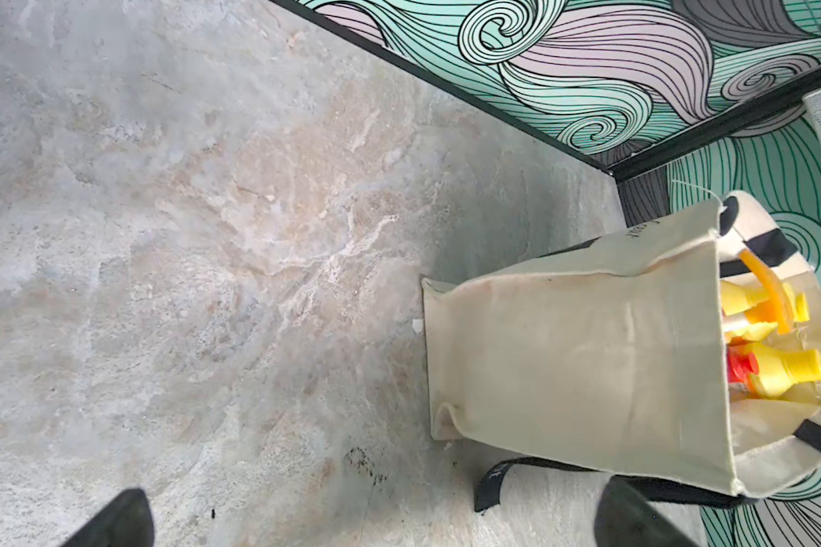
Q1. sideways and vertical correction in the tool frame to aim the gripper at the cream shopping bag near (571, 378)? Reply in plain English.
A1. In the gripper's own frame, pointing the fingers straight at the cream shopping bag near (571, 378) calls for a shift of 14.7cm to the right and 14.2cm down.

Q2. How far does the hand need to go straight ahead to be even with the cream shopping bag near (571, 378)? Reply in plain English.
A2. The approach depth from the fingertips to the cream shopping bag near (571, 378) is about 19.0cm.

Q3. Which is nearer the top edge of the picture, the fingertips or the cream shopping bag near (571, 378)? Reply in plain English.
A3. The cream shopping bag near (571, 378) is closer to the top edge than the fingertips.

